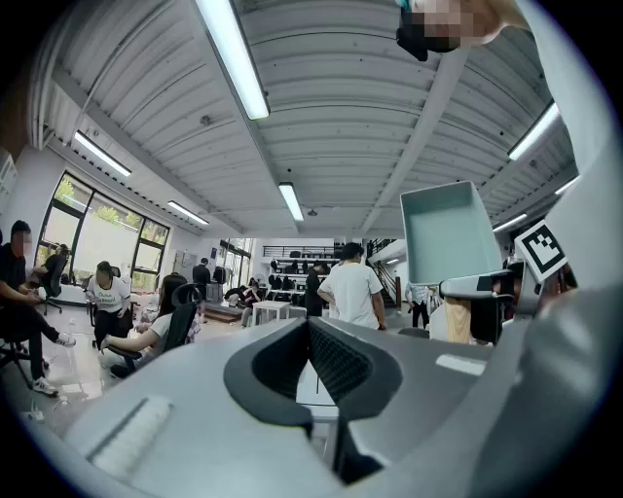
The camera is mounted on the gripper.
Q: camera to the surface at <357, 201> distance pls
A: 302 centimeters
Q: Depth-wise, which is further back, the surface at <237, 269> or the surface at <297, 304>?
A: the surface at <237, 269>
Q: Depth of the surface at <228, 124> from the viewer?
A: 131 centimeters
Q: how far away is the surface at <359, 181> from the camera in this shot
A: 237 centimeters
Q: What's the distance from my viewpoint to the surface at <328, 191>?
A: 269 centimeters
Q: What depth would a depth sensor at the camera report for the surface at <255, 225>?
A: 434 centimeters
Q: Please estimate how far the surface at <359, 181> lies from the surface at <297, 304>.
A: 314 centimeters
